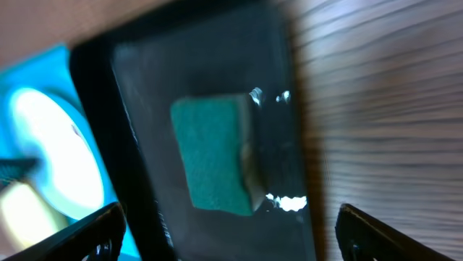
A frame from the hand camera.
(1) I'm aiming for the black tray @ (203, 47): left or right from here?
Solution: Left.
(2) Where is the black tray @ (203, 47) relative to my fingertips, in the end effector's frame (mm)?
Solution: Left by 20 millimeters / up by 54 millimeters / forward by 115 millimeters.
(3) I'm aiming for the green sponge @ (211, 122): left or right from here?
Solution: Left.
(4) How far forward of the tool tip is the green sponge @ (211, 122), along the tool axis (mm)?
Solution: 77 millimeters.
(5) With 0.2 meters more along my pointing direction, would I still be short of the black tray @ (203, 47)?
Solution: No.
